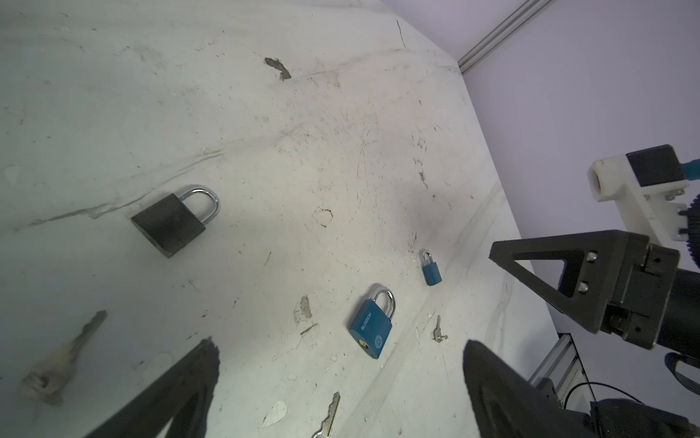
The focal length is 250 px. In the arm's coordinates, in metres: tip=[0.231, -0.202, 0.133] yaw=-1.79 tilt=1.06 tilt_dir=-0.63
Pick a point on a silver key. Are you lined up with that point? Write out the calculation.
Silver key: at (326, 425)
Going straight down, the gripper lands at: (246, 354)
Error right in the image ≈ 0.071 m
Error up in the image ≈ -0.047 m
Image right, in the arm's axes = (cos(yaw), sin(yaw)) = (cos(-1.79), sin(-1.79)) = (-0.217, -0.976)
Image up, in the arm's axes = (-sin(yaw), cos(yaw)) = (0.976, -0.217)
Move = error right · image right + error up · image up = 0.071 · (-0.217, -0.976) + (-0.047) · (0.976, -0.217) = (-0.061, -0.059) m
Goal = tip + move = (0.231, -0.202) + (-0.061, -0.059) = (0.170, -0.261) m
Distance to move = √((-0.061)² + (-0.059)²) = 0.085 m
Lined up (within 0.02 m)? 0.085 ≥ 0.02, so no
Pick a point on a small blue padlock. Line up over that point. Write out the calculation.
Small blue padlock: at (370, 327)
Going straight down, the gripper lands at: (246, 354)
Error right in the image ≈ 0.105 m
Error up in the image ≈ 0.019 m
Image right, in the arm's axes = (cos(yaw), sin(yaw)) = (cos(-1.79), sin(-1.79)) = (-0.217, -0.976)
Image up, in the arm's axes = (-sin(yaw), cos(yaw)) = (0.976, -0.217)
Move = error right · image right + error up · image up = 0.105 · (-0.217, -0.976) + 0.019 · (0.976, -0.217) = (-0.004, -0.107) m
Goal = tip + move = (0.231, -0.202) + (-0.004, -0.107) = (0.227, -0.309) m
Distance to move = √((-0.004)² + (-0.107)²) = 0.107 m
Lined up to begin with (within 0.02 m)? 0.107 ≥ 0.02, so no
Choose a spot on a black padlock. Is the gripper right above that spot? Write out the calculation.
Black padlock: at (166, 222)
Going straight down, the gripper lands at: (246, 354)
Error right in the image ≈ -0.069 m
Error up in the image ≈ 0.074 m
Image right, in the arm's axes = (cos(yaw), sin(yaw)) = (cos(-1.79), sin(-1.79)) = (-0.217, -0.976)
Image up, in the arm's axes = (-sin(yaw), cos(yaw)) = (0.976, -0.217)
Move = error right · image right + error up · image up = -0.069 · (-0.217, -0.976) + 0.074 · (0.976, -0.217) = (0.087, 0.051) m
Goal = tip + move = (0.231, -0.202) + (0.087, 0.051) = (0.318, -0.151) m
Distance to move = √(0.087² + 0.051²) = 0.101 m
Lined up (within 0.02 m)? 0.101 ≥ 0.02, so no
